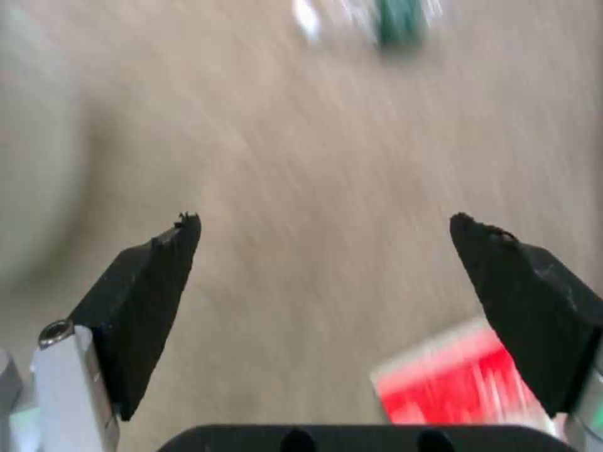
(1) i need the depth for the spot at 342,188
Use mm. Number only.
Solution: 415
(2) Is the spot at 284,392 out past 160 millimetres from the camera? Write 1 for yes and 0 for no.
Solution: 1
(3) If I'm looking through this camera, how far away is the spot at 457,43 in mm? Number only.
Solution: 515
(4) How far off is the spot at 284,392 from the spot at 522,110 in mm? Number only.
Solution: 456
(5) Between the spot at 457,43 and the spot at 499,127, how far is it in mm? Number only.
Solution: 145
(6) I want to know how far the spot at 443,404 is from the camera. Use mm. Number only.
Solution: 311
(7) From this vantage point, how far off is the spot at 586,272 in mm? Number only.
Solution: 356
